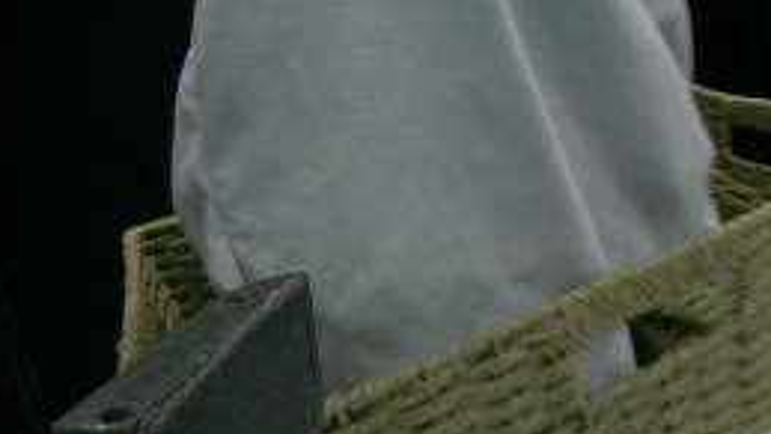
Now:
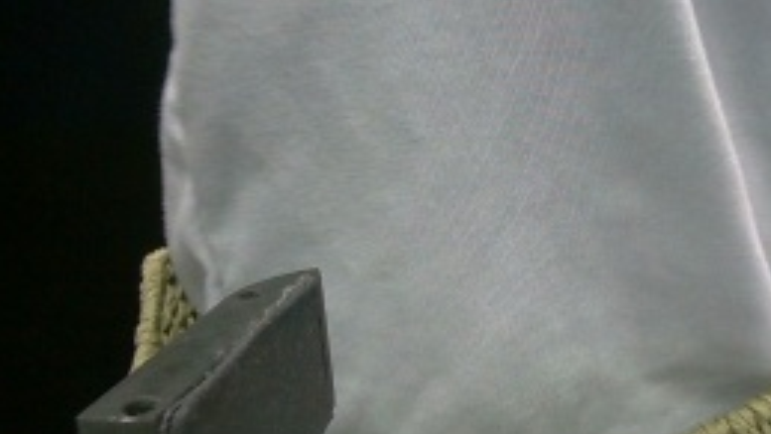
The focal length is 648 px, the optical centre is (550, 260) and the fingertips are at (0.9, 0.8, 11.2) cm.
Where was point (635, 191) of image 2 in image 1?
[491, 146]
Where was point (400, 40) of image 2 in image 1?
[338, 47]
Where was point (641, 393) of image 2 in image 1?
[505, 292]
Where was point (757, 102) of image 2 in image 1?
[574, 93]
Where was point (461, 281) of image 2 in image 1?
[378, 202]
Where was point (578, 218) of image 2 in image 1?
[455, 163]
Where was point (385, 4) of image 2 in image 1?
[329, 26]
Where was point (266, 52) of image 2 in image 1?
[255, 53]
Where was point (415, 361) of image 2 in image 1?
[346, 255]
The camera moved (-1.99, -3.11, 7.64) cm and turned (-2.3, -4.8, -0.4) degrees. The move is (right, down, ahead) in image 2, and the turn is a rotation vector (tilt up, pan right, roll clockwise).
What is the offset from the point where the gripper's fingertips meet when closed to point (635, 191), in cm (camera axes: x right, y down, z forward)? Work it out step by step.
In image 1: (491, 146)
Lens distortion: small
With the camera's turn undone = (491, 146) rotated by (2.3, 4.8, 0.4) degrees = (546, 119)
Parallax in x = 546 − 635 = -89 px
Pixels from centre = 546 − 550 = -4 px
Depth = (focal length × move right − pixels from centre × move ahead) ÷ parallax = (648 × (-1.99) − (-4) × 7.64) ÷ (-89) = (-1289.52 − (-30.56)) ÷ (-89) = -1258.96 ÷ (-89) = 14.1 cm
Right of the camera = (x − centre x) × depth ÷ focal length = (635 − 550) × 14.1 ÷ 648 = 1.8 cm
Down from the camera = (y − centre y) × depth ÷ focal length = (191 − 260) × 14.1 ÷ 648 = -1.5 cm
Offset = (right, down, depth) − fingertips = (1.8, -1.5, 14.1) − (0.9, 0.8, 11.2) = (0.9, -2.3, 2.9) cm
If I closed now, would that point be between the fingertips? no
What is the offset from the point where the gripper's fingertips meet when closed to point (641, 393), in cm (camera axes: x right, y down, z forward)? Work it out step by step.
In image 1: (505, 292)
Lens distortion: small
With the camera's turn undone = (505, 292) rotated by (2.3, 4.8, 0.4) degrees = (559, 266)
Parallax in y = 266 − 393 = -127 px
Pixels from centre = 266 − 260 = 6 px
Depth = (focal length × move down − pixels from centre × move ahead) ÷ parallax = (648 × (-3.11) − 6 × 7.64) ÷ (-127) = (-2015.28 − 45.84) ÷ (-127) = -2061.12 ÷ (-127) = 16.2 cm
Right of the camera = (x − centre x) × depth ÷ focal length = (641 − 550) × 16.2 ÷ 648 = 2.3 cm
Down from the camera = (y − centre y) × depth ÷ focal length = (393 − 260) × 16.2 ÷ 648 = 3.3 cm
Offset = (right, down, depth) − fingertips = (2.3, 3.3, 16.2) − (0.9, 0.8, 11.2) = (1.4, 2.5, 5.0) cm
If I closed now, would that point be between the fingertips? no
